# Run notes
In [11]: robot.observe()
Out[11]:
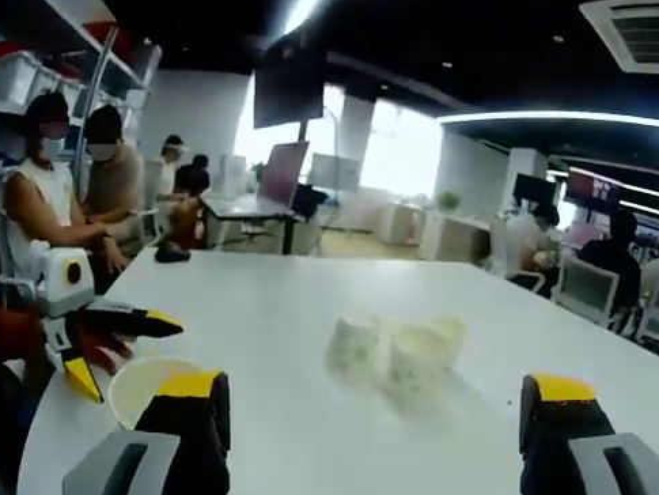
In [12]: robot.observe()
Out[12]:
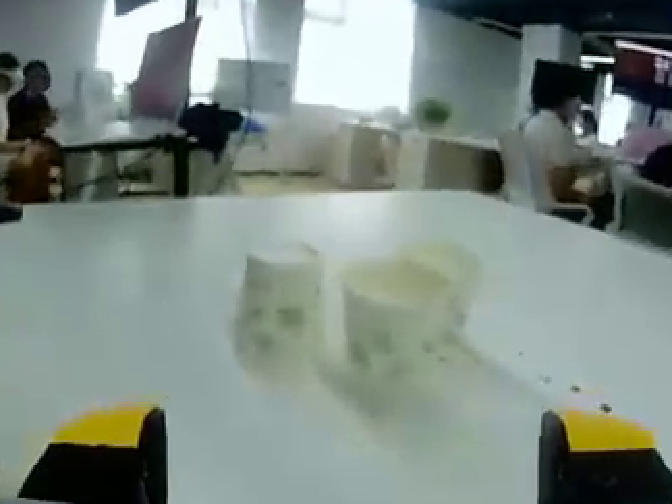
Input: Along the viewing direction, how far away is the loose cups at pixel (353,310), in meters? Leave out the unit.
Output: 0.28
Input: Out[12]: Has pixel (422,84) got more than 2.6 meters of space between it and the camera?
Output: Yes
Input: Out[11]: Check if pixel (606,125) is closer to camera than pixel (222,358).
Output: No
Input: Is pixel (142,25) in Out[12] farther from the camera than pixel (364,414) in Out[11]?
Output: Yes
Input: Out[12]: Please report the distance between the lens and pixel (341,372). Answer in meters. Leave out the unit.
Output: 0.32
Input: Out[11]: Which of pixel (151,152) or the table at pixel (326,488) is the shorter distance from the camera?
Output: table at pixel (326,488)
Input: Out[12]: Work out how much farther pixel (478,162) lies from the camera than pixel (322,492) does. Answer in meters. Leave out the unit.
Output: 3.78
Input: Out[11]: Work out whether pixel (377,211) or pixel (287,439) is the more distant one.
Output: pixel (377,211)
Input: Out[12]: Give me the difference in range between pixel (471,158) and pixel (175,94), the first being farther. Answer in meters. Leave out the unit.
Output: 3.14
